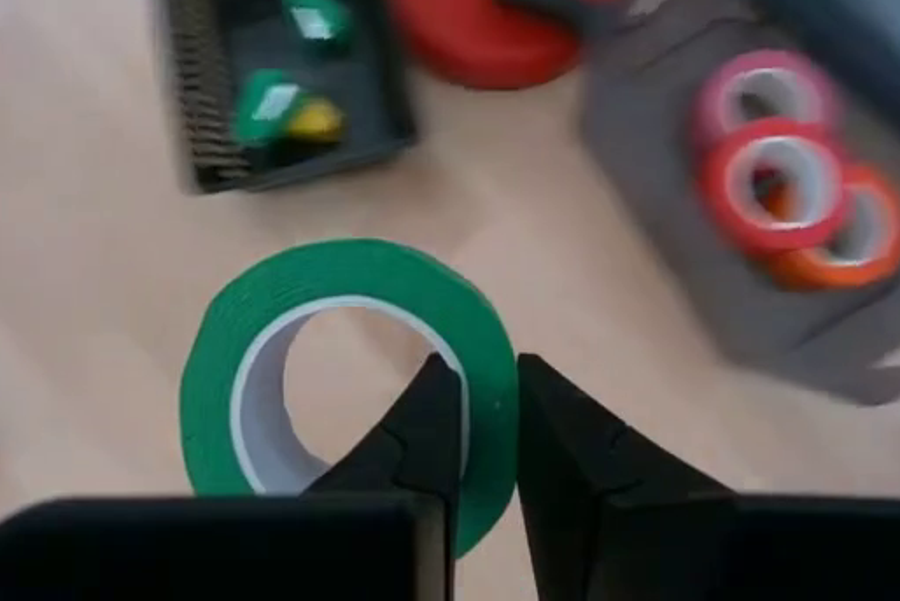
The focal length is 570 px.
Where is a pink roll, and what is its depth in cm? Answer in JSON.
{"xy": [773, 76], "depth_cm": 29.1}
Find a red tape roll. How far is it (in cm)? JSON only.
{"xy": [780, 146], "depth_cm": 26.3}
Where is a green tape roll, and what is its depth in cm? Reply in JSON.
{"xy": [247, 458], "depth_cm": 9.9}
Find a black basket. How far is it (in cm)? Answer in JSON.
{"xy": [232, 34], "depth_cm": 33.0}
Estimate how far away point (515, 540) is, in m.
0.290
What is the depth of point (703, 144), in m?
0.301
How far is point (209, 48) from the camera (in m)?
0.312
